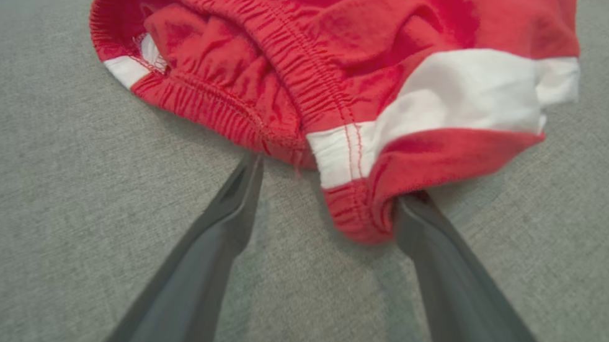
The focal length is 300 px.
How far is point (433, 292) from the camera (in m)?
0.069
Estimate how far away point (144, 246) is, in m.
0.109
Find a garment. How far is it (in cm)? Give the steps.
Pixel: (372, 59)
Edges: (166, 109), (578, 69)
Size in the image = sqrt((578 - 166)^2 + (109 - 69)^2) = 414 px
Actual size ≈ 17.2 cm
Depth = focal length * actual size / size in the image = 300 * 17.2 / 414 = 12.5 cm
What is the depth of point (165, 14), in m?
0.142
